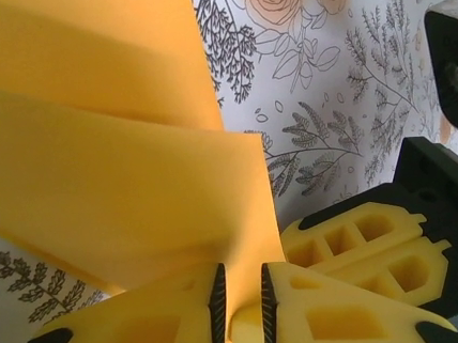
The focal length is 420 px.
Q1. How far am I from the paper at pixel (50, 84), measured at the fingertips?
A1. ~5.8 cm

